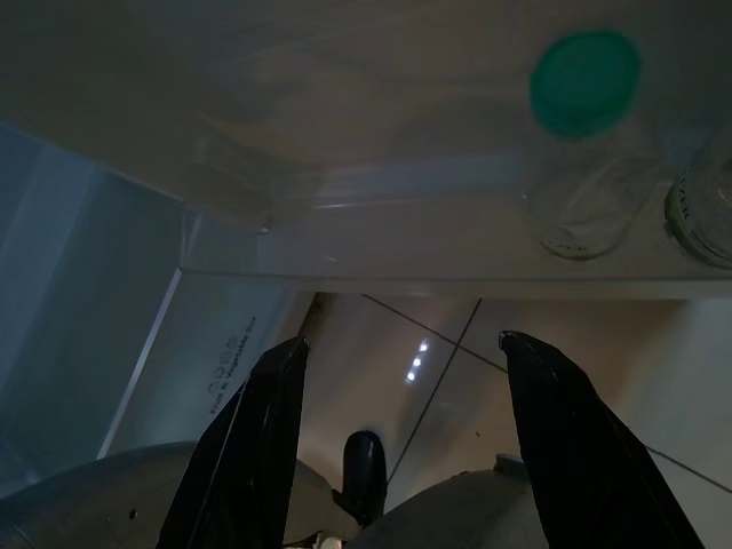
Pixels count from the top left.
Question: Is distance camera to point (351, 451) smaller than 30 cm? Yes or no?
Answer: no

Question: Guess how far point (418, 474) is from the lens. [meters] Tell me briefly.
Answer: The camera sees point (418, 474) at a depth of 0.680 m.

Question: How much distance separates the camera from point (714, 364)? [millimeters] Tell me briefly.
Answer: Relative to the camera, point (714, 364) sits at a depth of 554 mm.

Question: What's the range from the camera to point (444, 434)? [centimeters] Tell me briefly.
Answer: The camera is separated from point (444, 434) by 67.2 cm.

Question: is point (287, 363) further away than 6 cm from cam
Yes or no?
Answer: yes

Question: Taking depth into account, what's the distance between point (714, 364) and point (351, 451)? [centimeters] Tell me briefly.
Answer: Taking depth into account, point (714, 364) and point (351, 451) are 50.0 cm apart.

